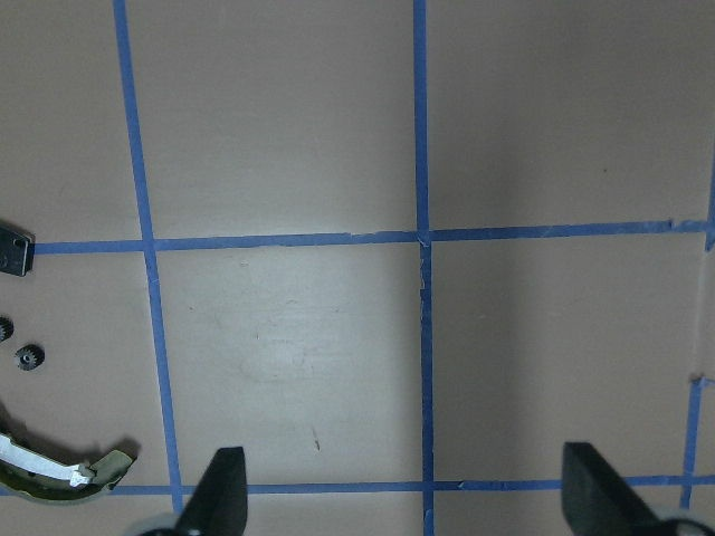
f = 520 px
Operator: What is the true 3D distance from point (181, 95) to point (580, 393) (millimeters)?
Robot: approximately 432 mm
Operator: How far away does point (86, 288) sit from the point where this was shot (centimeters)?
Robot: approximately 45.9 cm
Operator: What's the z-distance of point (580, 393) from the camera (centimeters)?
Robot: approximately 46.7 cm
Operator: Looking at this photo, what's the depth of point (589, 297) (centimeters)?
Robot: approximately 45.0 cm
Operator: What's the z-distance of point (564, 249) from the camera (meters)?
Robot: approximately 0.442 m
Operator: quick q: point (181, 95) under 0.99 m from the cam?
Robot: yes
